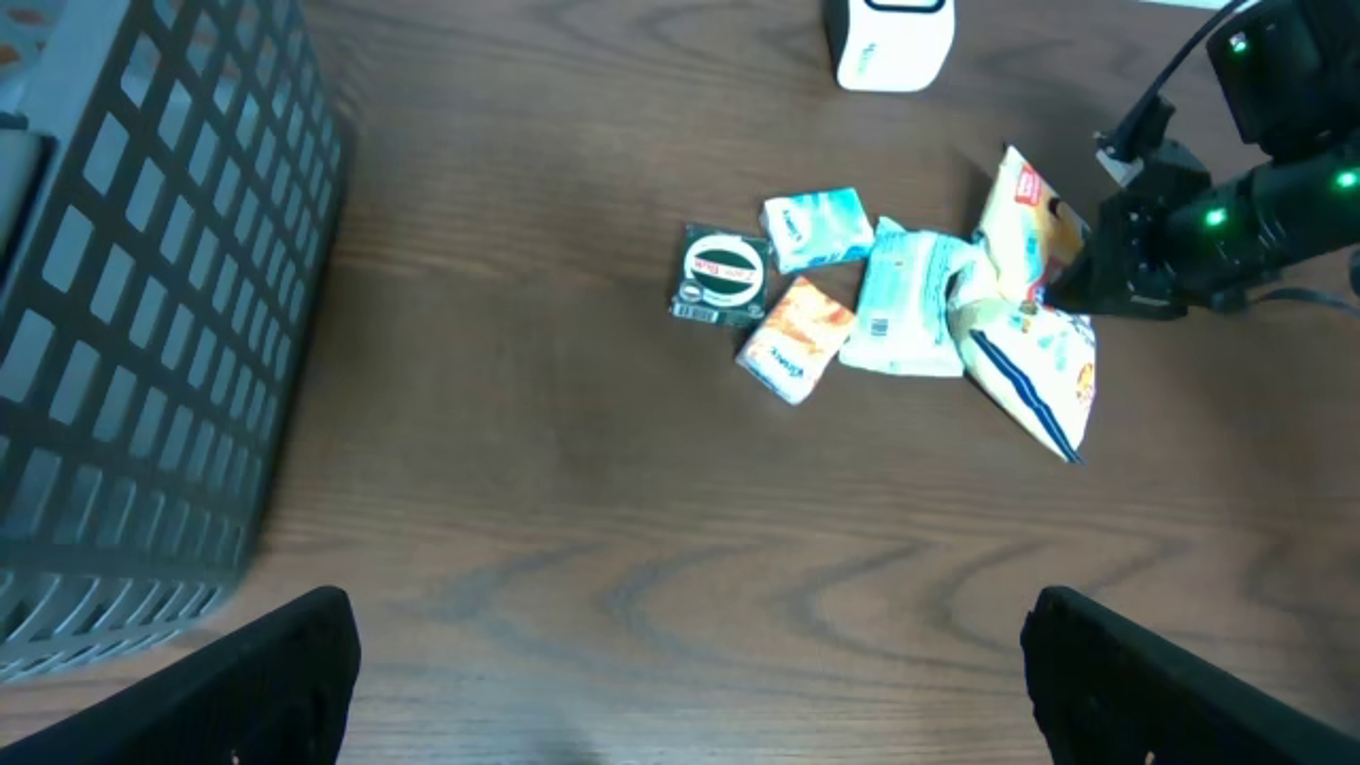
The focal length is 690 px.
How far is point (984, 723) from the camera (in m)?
0.424
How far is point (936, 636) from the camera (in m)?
0.438
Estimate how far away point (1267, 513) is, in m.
0.500
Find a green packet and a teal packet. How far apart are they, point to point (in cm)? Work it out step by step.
Green packet: pixel (719, 294), depth ≈ 47.4 cm
Teal packet: pixel (819, 230), depth ≈ 49.5 cm
Gap across the image ≈ 8.7 cm
Depth gap = 49.5 − 47.4 = 2.1 cm
Total distance = √(gap across the image² + depth gap²) = √(8.7² + 2.1²) = 8.9 cm
